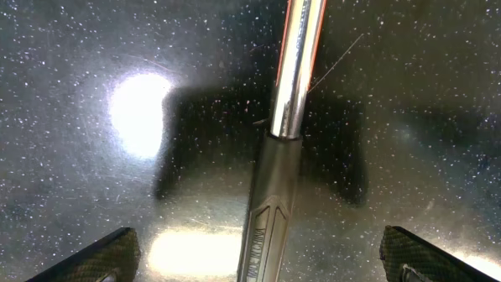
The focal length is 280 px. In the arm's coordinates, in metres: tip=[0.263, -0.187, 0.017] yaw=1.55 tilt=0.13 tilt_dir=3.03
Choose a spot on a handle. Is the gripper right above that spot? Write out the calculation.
Handle: pixel (275, 182)
Going straight down, the gripper lands at: (261, 231)
Error right in the image: about 0.004 m
Error up in the image: about 0.021 m
Image right, in the arm's axes = (cos(yaw), sin(yaw)) = (cos(1.55), sin(1.55)) = (0.021, 1.000)
Image up, in the arm's axes = (-sin(yaw), cos(yaw)) = (-1.000, 0.021)
Move = error right * image right + error up * image up = 0.004 * (0.021, 1.000) + 0.021 * (-1.000, 0.021) = (-0.021, 0.004) m
Goal = tip + move = (0.263, -0.187) + (-0.021, 0.004) = (0.242, -0.183) m
Distance to move = sqrt((-0.021)^2 + 0.004^2) = 0.021 m
Lined up (within 0.02 m)? 0.021 >= 0.02, so no
